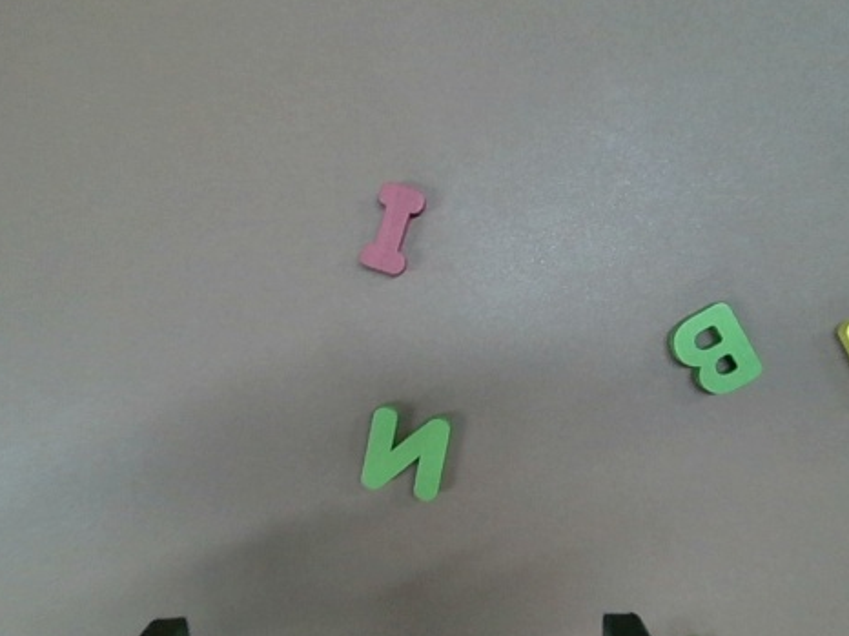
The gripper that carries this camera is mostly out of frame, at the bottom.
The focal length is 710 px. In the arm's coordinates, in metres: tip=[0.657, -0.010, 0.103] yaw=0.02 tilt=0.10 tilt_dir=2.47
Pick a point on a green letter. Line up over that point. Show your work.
Green letter: at (427, 447)
Where the gripper would land: (435, 509)
Gap right in the image: about -0.001 m
Gap up in the image: about 0.025 m
Image right, in the arm's axes = (cos(yaw), sin(yaw)) = (cos(0.02), sin(0.02)) = (1.000, 0.020)
Image up, in the arm's axes = (-sin(yaw), cos(yaw)) = (-0.020, 1.000)
Move = gap right * image right + gap up * image up = -0.001 * (1.000, 0.020) + 0.025 * (-0.020, 1.000) = (-0.002, 0.025) m
Goal = tip + move = (0.657, -0.010) + (-0.002, 0.025) = (0.655, 0.015) m
Distance to move = sqrt((-0.002)^2 + 0.025^2) = 0.025 m
Lined up already (within 0.02 m)? 0.025 >= 0.02, so no
